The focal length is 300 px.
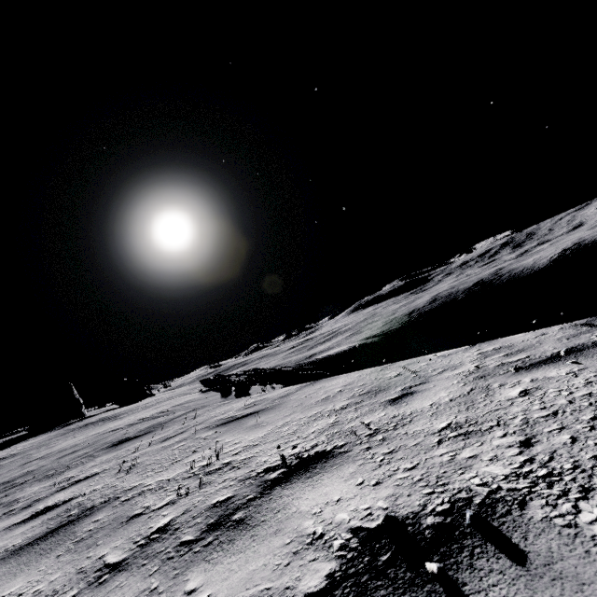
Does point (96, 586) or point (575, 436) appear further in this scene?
point (96, 586)

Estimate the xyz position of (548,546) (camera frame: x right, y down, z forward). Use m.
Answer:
(0.64, 0.63, 0.76)

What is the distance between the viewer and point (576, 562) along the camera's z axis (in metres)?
0.70

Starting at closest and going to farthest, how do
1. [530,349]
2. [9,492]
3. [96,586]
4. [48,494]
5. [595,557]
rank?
1. [595,557]
2. [96,586]
3. [530,349]
4. [48,494]
5. [9,492]

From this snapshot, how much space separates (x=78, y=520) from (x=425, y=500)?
9.32 ft

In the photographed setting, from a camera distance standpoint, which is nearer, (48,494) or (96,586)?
(96,586)

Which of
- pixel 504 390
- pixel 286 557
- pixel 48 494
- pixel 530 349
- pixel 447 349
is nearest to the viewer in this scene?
pixel 286 557

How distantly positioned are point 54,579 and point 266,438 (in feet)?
5.59

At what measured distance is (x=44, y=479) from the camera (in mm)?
5852

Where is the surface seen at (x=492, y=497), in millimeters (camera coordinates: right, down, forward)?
(643, 661, 991)

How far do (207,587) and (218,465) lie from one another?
61.1 inches

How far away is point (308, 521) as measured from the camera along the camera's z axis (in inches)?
49.1

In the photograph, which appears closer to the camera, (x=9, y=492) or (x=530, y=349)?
(x=530, y=349)

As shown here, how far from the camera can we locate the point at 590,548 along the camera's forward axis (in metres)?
0.72

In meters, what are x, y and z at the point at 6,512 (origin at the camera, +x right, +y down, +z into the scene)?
(-3.91, 2.86, 3.99)

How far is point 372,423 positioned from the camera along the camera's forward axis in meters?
2.28

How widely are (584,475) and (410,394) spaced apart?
1.92m

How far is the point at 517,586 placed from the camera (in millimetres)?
702

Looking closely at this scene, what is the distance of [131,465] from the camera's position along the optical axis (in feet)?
13.3

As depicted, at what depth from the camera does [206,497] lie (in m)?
1.89

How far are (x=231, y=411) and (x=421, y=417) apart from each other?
14.1 ft

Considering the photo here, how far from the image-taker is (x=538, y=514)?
862 millimetres

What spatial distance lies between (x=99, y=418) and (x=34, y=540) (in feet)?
113
